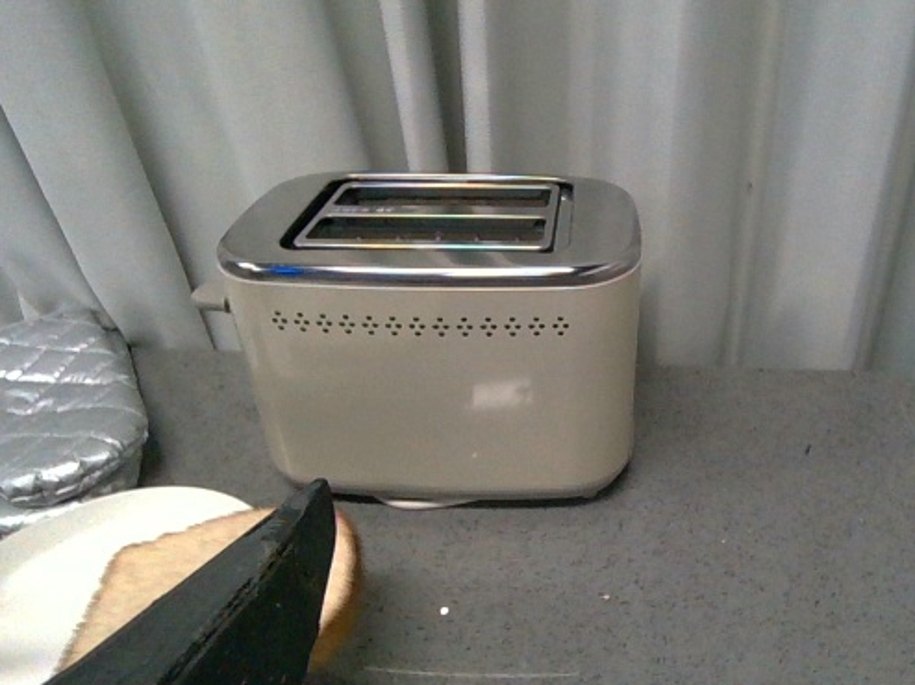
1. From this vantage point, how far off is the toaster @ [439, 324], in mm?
Somewhere near 412 mm.
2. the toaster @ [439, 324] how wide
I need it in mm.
Looks like 234 mm.
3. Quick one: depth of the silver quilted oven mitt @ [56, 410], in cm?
I'd estimate 53.5 cm.
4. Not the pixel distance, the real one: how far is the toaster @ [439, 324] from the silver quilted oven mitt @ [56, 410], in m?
Straight line: 0.332 m.
